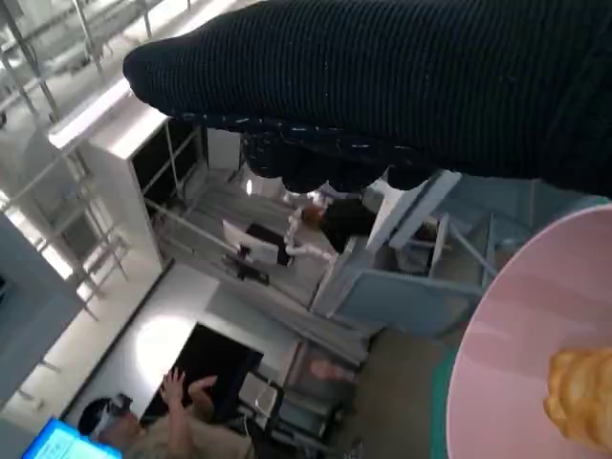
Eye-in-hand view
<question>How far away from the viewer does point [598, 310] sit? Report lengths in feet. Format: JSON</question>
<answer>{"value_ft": 0.9}</answer>
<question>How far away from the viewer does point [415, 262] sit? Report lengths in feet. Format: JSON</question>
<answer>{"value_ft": 9.6}</answer>
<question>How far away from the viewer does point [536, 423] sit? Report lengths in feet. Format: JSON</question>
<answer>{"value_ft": 0.9}</answer>
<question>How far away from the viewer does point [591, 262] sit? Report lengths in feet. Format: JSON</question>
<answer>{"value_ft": 0.8}</answer>
